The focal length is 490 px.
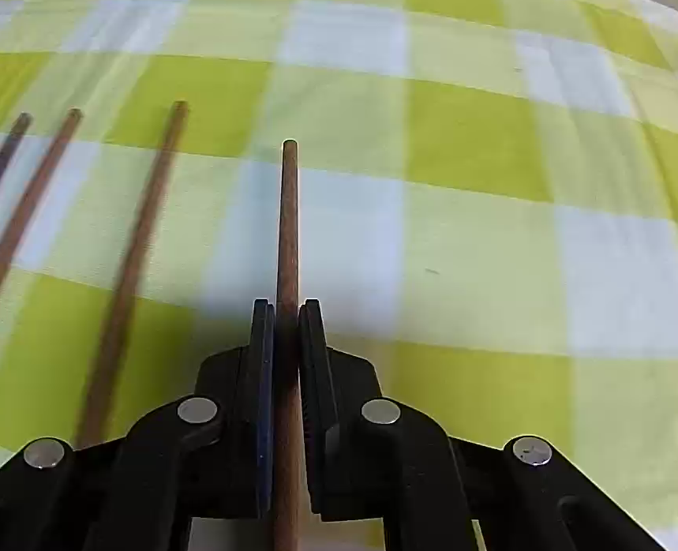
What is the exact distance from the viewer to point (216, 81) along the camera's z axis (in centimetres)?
18.6

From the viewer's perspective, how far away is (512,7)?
234 millimetres

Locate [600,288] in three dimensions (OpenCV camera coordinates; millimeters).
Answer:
(90, 8, 151)

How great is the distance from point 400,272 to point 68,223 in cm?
11.2

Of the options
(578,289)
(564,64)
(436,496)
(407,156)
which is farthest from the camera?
(564,64)

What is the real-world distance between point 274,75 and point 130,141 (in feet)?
0.218

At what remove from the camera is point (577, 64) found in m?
0.212

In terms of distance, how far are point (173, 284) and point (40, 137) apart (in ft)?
0.308

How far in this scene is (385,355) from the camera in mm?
137

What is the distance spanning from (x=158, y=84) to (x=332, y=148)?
0.269ft

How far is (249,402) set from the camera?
80 mm

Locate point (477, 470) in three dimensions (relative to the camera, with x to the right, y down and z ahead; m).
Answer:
(0.023, 0.033, 0.074)

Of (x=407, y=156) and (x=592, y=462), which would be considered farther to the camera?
(x=407, y=156)

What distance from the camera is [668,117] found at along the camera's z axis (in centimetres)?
20.1

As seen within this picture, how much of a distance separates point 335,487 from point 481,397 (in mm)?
77

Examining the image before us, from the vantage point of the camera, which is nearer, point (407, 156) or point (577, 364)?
point (577, 364)

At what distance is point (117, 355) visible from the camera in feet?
0.422

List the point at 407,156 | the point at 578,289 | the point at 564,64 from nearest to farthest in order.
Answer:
the point at 578,289
the point at 407,156
the point at 564,64

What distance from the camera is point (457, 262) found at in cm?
15.3

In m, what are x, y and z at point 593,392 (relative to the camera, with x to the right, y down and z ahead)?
(0.079, 0.039, 0.134)

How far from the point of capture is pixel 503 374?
0.445ft

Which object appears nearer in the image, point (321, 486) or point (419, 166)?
point (321, 486)

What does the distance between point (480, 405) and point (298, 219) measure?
0.081 metres
